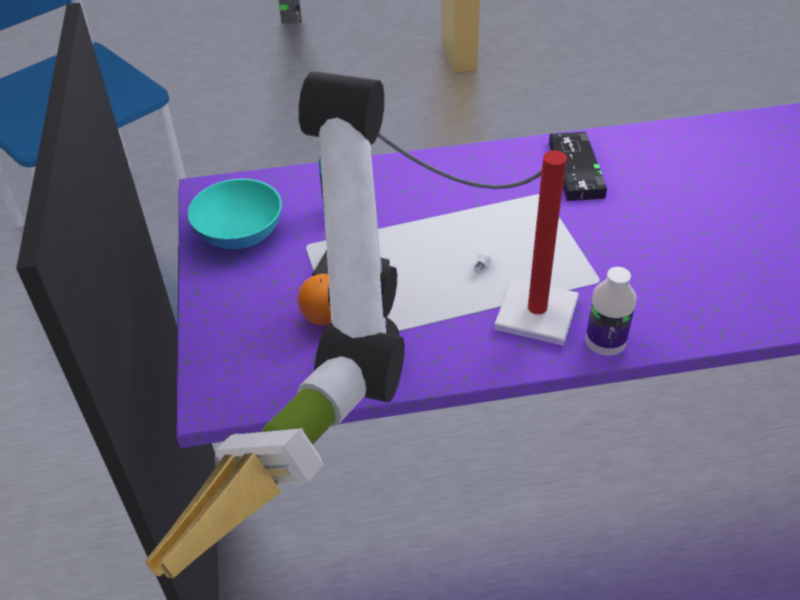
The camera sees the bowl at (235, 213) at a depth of 1.5 m.
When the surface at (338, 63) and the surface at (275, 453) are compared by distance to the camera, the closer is the surface at (275, 453).
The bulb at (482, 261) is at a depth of 1.4 m.
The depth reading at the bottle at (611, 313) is 1.2 m.
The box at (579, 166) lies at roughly 1.6 m from the camera.
